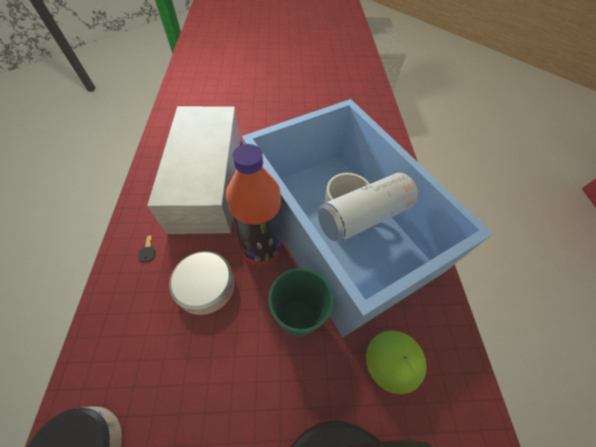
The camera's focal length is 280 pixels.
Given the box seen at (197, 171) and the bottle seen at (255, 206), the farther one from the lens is the box.
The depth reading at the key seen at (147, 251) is 439 mm.
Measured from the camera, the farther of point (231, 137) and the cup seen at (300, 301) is point (231, 137).
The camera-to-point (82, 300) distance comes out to 398 mm.
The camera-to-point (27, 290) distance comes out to 1256 mm.
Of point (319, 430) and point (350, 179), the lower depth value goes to point (319, 430).
